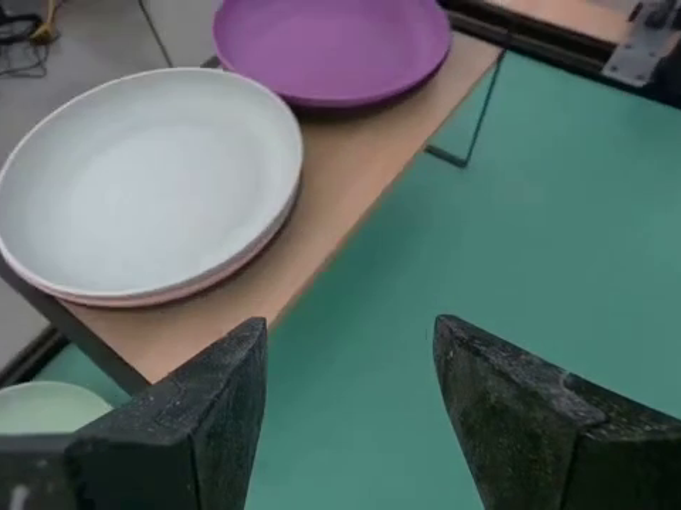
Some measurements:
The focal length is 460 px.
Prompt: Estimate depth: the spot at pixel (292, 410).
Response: Maybe 38.8 cm.

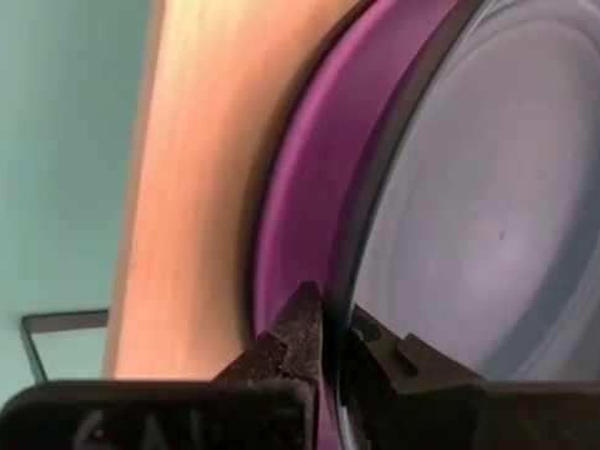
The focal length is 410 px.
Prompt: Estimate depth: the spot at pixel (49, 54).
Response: Maybe 21.3 cm.

